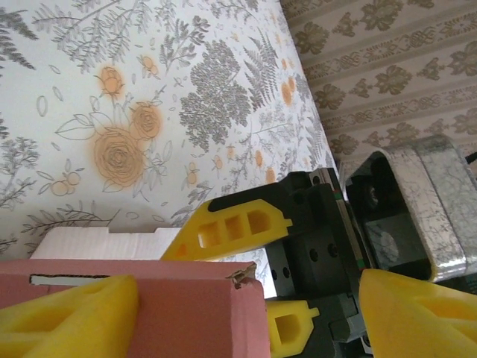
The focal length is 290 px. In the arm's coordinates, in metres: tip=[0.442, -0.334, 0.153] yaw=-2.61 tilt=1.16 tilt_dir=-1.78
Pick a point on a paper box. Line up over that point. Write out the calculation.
Paper box: at (203, 309)
Where the gripper would land: (235, 285)
Gap right in the picture ≈ -0.009 m
Gap up in the picture ≈ -0.007 m
Picture right, in the arm's axes = (cos(yaw), sin(yaw)) = (cos(-2.61), sin(-2.61)) = (-0.862, -0.507)
Picture up, in the arm's axes = (-sin(yaw), cos(yaw)) = (0.507, -0.862)
Move = gap right · picture right + gap up · picture up = -0.009 · (-0.862, -0.507) + (-0.007) · (0.507, -0.862) = (0.004, 0.011) m
Target = tip + move = (0.442, -0.334) + (0.004, 0.011) = (0.446, -0.323) m
Length of the move = √(0.004² + 0.011²) = 0.012 m
Lined up already (within 0.02 m)? 0.012 < 0.02, so yes
